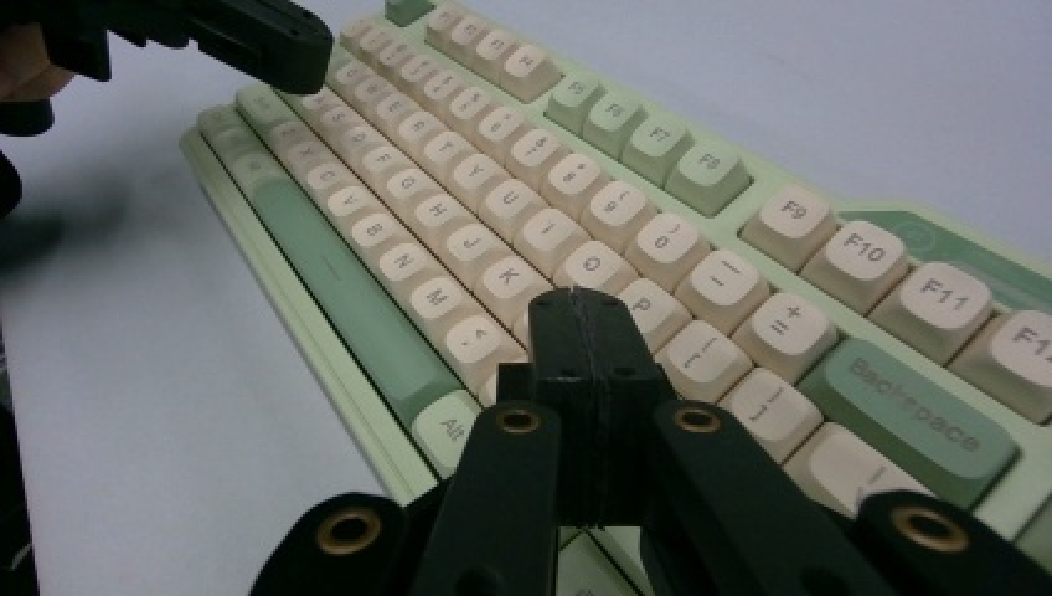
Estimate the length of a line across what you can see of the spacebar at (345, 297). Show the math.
Physical span: about 1.7 cm
Opposite edges: (326, 313), (371, 278)
Apparent span = sqrt((371 - 326)^2 + (313 - 278)^2) = 57 px
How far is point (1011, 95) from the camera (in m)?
0.20
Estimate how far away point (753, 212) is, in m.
0.15
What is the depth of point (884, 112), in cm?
20.9
